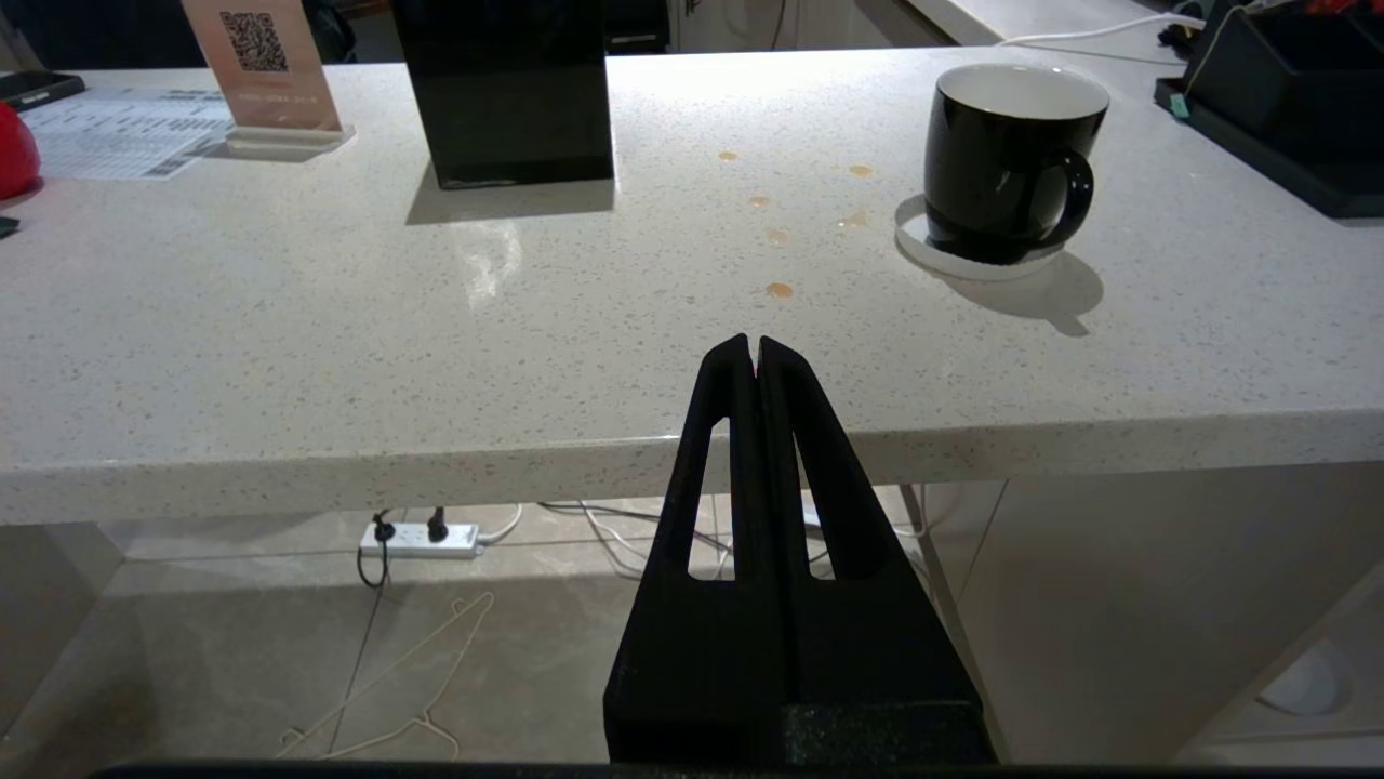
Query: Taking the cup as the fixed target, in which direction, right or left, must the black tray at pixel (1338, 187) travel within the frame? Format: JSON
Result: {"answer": "left"}
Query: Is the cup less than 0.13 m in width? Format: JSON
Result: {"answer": true}
